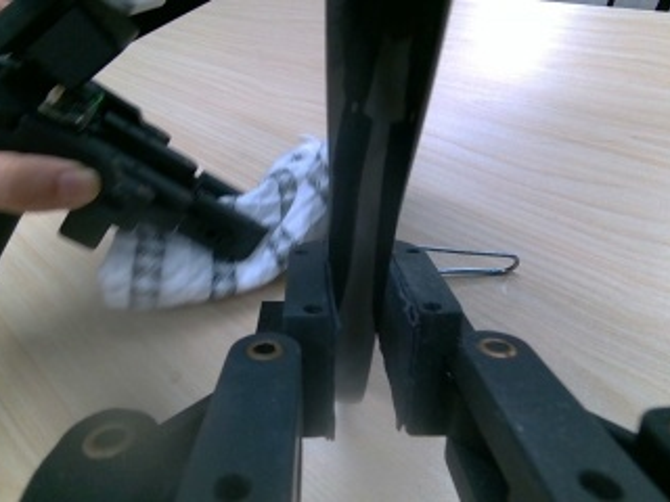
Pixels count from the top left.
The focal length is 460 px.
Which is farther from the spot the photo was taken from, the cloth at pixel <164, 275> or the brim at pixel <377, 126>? The cloth
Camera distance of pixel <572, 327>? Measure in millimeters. 203 mm
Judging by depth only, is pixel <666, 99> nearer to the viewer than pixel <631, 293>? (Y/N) N
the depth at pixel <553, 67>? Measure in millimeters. 341 mm
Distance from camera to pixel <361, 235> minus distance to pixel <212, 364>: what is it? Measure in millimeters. -131 mm
